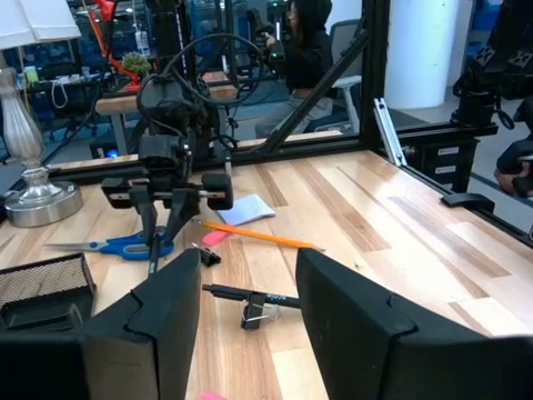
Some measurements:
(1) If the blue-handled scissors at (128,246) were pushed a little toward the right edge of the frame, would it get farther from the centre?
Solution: no
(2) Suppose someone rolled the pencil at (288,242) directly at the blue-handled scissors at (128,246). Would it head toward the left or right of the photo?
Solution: left
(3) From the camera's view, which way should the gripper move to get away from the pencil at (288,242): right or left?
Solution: left
